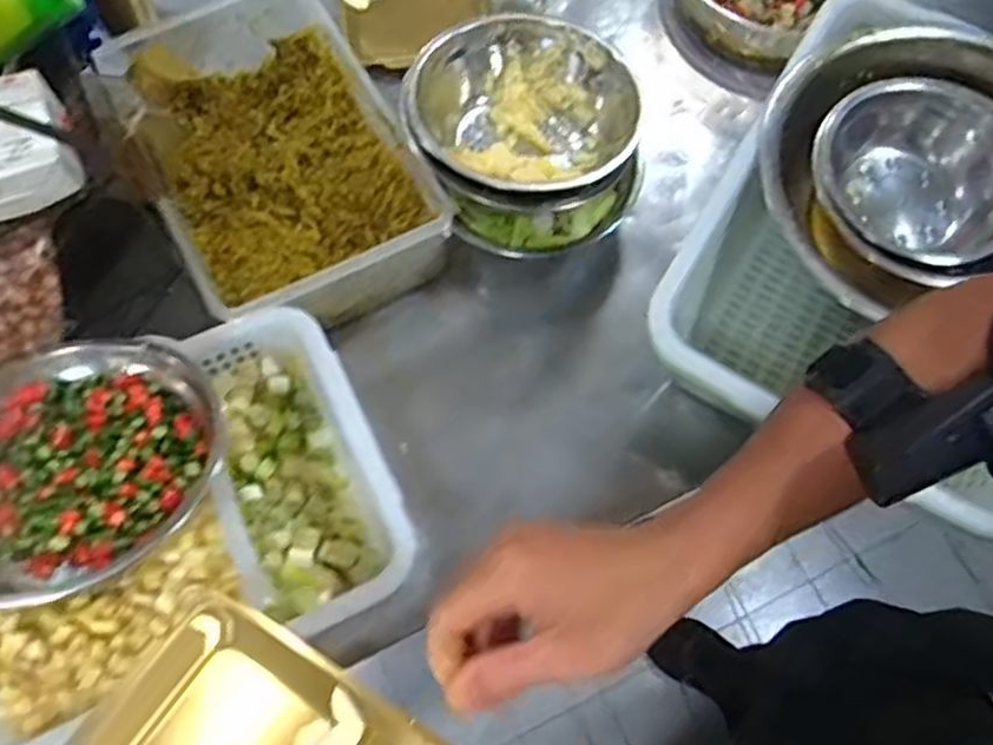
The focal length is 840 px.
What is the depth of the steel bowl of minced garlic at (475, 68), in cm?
69.3
